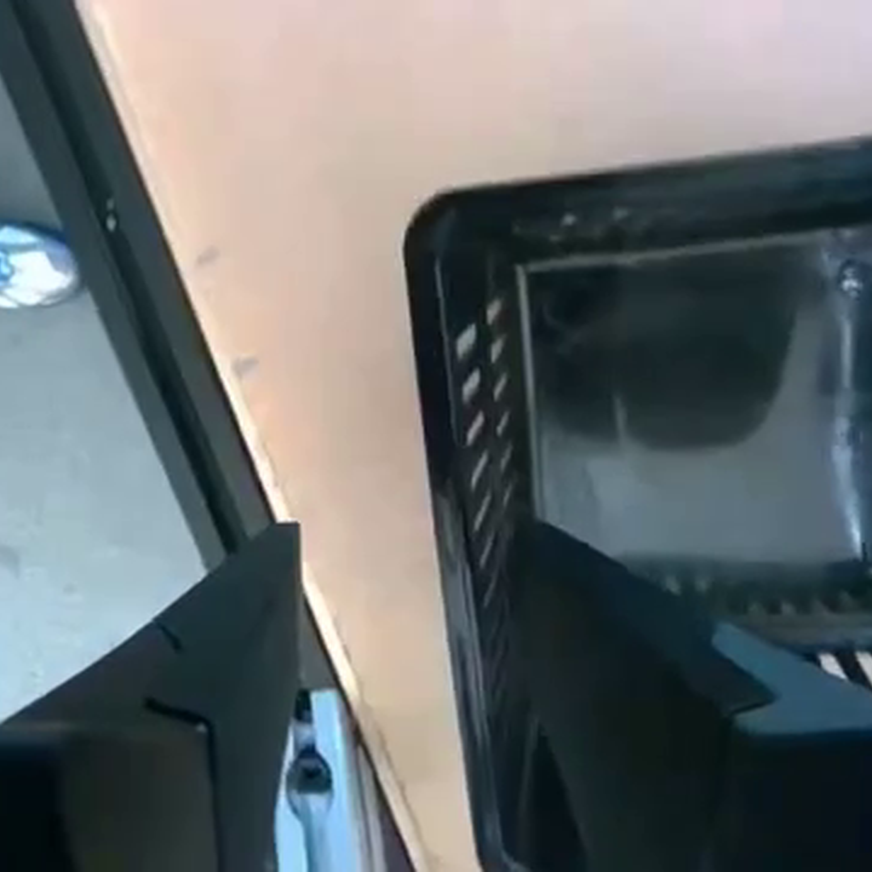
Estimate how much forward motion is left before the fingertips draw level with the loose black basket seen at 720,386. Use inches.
1.8 in forward.

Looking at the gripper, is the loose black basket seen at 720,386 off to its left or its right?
Easy: right.

